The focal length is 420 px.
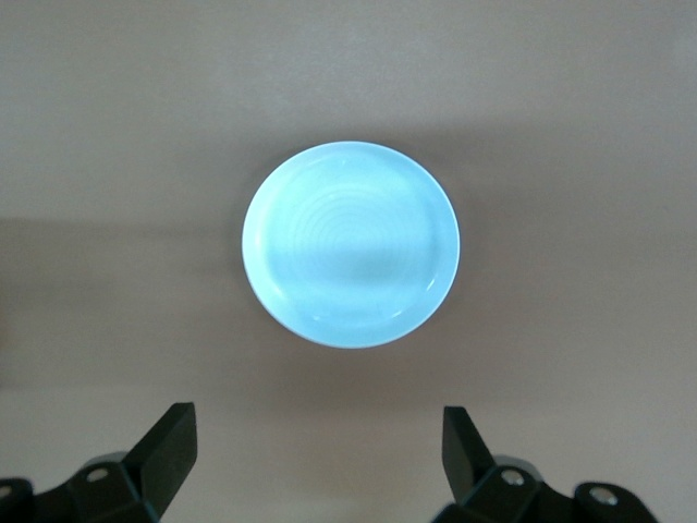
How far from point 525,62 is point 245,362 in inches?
14.39

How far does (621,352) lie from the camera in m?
0.409

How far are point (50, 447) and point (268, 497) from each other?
251mm

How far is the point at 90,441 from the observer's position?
18.31 inches

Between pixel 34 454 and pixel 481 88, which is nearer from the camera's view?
pixel 481 88

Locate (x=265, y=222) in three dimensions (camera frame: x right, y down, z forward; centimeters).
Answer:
(-7.6, -3.5, 37.0)

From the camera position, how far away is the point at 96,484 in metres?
0.102

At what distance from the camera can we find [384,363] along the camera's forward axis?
0.421 meters

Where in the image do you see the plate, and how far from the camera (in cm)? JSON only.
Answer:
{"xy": [349, 243], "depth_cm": 37.8}

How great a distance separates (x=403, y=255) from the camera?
37.9cm

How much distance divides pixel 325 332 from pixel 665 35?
36.5 cm

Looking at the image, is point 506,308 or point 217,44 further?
point 506,308

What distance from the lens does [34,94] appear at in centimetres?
34.2

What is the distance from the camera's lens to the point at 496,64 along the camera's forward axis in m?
0.326

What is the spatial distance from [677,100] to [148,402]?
1.839ft

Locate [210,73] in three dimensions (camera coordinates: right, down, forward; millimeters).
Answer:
(-112, -151, 333)

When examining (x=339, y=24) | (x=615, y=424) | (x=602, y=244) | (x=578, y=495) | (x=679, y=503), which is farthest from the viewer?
(x=679, y=503)

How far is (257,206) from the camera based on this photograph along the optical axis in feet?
1.187
